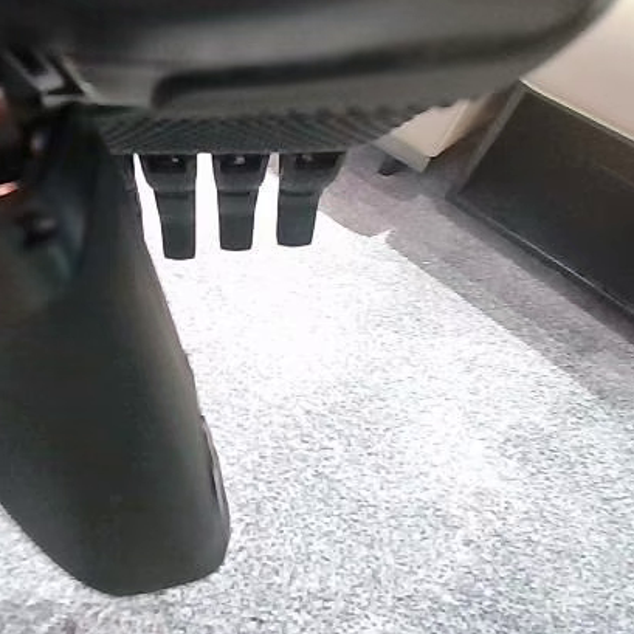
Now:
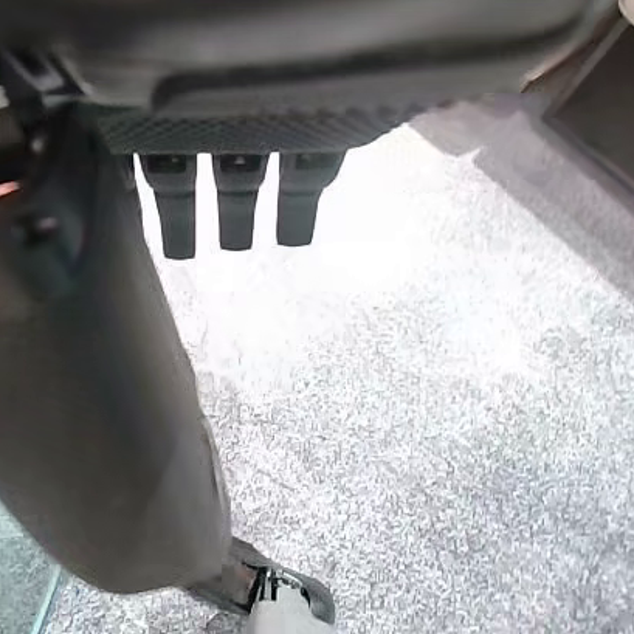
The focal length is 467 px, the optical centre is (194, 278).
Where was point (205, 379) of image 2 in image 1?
hidden
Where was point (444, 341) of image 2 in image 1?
[396, 451]
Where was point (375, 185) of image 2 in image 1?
[289, 266]
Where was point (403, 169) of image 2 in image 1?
[317, 250]
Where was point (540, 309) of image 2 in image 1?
[493, 401]
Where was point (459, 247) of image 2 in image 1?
[391, 332]
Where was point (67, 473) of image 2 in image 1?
on the gripper
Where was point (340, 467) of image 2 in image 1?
out of view
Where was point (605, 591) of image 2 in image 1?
out of view
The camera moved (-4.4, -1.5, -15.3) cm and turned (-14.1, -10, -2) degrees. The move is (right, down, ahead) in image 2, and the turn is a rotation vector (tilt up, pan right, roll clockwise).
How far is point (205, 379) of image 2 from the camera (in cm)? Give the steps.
In image 1: hidden, so can't triangulate
Depth by eye ~ 62.0 cm
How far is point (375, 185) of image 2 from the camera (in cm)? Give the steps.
In image 1: (289, 266)
Lens distortion: small
Corrected for the turn = (289, 266) rotated by (14.1, 10, 2) degrees = (386, 149)
Parallax in y = 149 - 185 = -36 px
Pixels from centre = 149 - 278 = -129 px
Depth = (focal length * move down - pixels from centre * move ahead) / parallax = (467 * (-1.5) - (-129) * (-15.3)) / (-36) = (-700.5 - 1973.7) / (-36) = -2674.2 / (-36) = 74.3 cm
